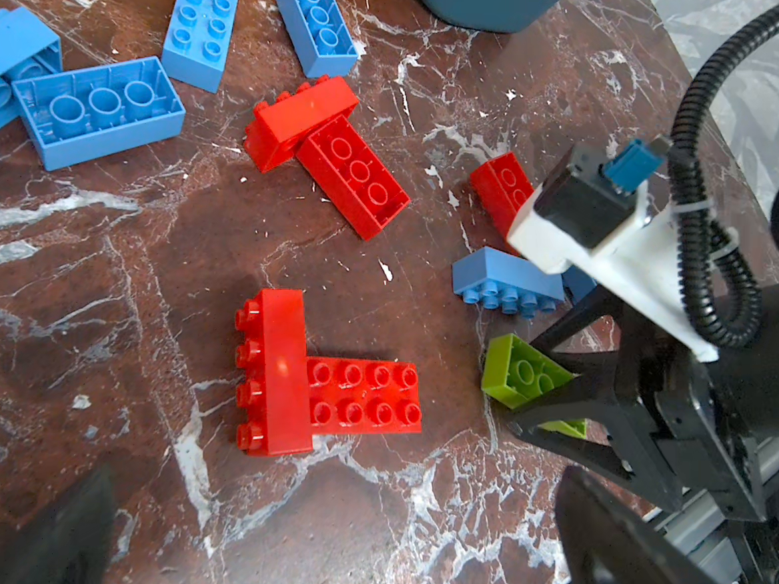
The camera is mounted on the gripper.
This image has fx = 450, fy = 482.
Pushing the red lego seen at (333, 154) away from the blue lego seen at (195, 49): left or right, camera view?
Answer:
Right.
If a flashlight at the red lego seen at (333, 154) were aimed straight at the blue lego seen at (195, 49), which way across the photo would its beam point, left or right?
Answer:
Left.
